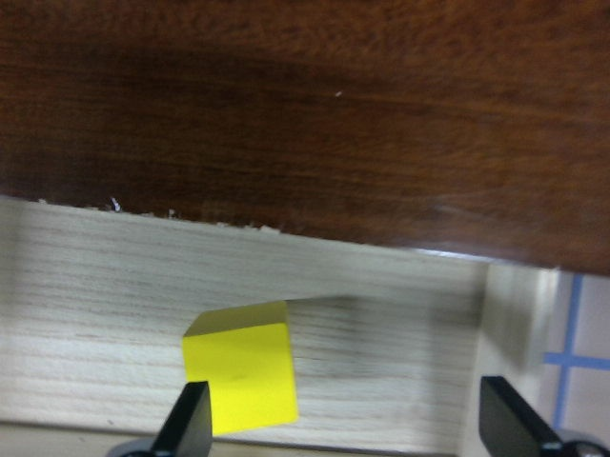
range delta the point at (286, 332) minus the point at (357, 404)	-56 mm
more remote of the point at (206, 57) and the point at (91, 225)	The point at (91, 225)
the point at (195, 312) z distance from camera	243 mm
